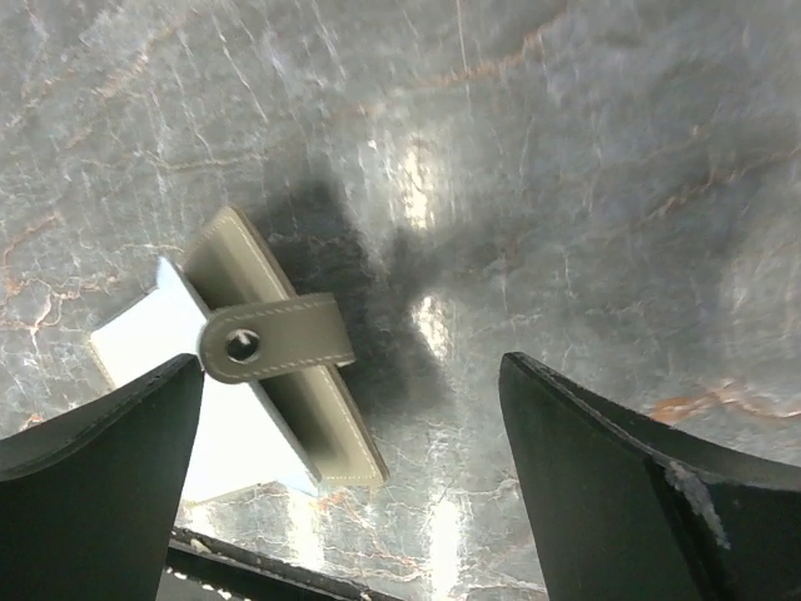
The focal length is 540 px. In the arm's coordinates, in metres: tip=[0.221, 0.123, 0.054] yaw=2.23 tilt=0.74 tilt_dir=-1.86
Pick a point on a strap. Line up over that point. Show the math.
Strap: pixel (267, 338)
Spot straight below the gripper: (416, 314)
Offset right in the image ≈ -0.024 m
Offset up in the image ≈ 0.006 m (measured in the arm's xy plane; from this camera angle, the point appears below the landing spot)
Image right, in the arm's axes = (cos(yaw), sin(yaw)) = (cos(2.23), sin(2.23)) = (-0.612, 0.790)
Image up, in the arm's axes = (-sin(yaw), cos(yaw)) = (-0.790, -0.612)
Move = offset right · image right + offset up · image up = -0.024 · (-0.612, 0.790) + 0.006 · (-0.790, -0.612) = (0.010, -0.023) m
Goal = tip + move = (0.221, 0.123) + (0.010, -0.023) = (0.231, 0.100) m
Distance to move = √(0.010² + (-0.023)²) = 0.025 m
Already lined up (within 0.02 m)? 0.025 ≥ 0.02, so no
